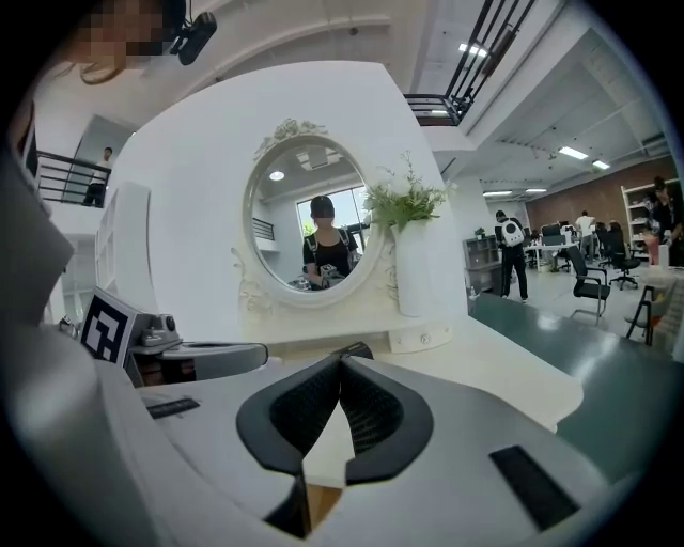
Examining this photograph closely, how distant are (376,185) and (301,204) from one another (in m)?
0.28

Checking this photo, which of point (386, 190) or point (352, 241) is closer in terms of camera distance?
point (386, 190)

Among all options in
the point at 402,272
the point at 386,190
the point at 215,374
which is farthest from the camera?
the point at 402,272

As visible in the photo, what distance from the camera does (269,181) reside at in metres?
0.53

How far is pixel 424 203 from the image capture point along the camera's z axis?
1.065 feet

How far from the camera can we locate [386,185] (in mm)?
332

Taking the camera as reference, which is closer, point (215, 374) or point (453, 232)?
point (215, 374)

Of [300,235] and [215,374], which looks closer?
[215,374]

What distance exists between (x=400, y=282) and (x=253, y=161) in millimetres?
669

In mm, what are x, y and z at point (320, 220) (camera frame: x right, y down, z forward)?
(-73, -174, 517)

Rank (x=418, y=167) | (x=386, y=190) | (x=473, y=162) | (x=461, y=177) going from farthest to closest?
1. (x=461, y=177)
2. (x=473, y=162)
3. (x=418, y=167)
4. (x=386, y=190)

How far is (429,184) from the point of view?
0.46 metres

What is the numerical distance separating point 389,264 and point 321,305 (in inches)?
9.63

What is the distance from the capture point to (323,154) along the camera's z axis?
1.620 ft

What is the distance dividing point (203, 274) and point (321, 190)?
603 mm

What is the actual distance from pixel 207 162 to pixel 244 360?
92.0 cm

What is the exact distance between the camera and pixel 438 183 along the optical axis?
1.510 feet

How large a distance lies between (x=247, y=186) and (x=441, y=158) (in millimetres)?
2976

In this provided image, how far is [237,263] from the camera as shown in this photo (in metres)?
0.53

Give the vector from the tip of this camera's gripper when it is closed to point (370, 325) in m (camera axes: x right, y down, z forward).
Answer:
(0.079, 0.082, 0.293)

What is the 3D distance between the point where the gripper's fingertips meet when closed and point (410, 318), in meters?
0.33

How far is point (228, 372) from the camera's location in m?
0.10

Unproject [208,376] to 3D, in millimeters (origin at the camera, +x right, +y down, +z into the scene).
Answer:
(-97, 76, 85)

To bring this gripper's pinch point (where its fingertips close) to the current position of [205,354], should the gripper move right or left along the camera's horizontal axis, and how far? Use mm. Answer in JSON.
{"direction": "left", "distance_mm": 91}

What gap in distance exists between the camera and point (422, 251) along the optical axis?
1.205 ft

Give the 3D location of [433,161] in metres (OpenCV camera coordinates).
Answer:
(0.321, -0.392, 0.457)

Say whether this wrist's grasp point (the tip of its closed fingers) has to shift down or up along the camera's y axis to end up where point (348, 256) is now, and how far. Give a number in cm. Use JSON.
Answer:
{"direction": "up", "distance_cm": 10.3}
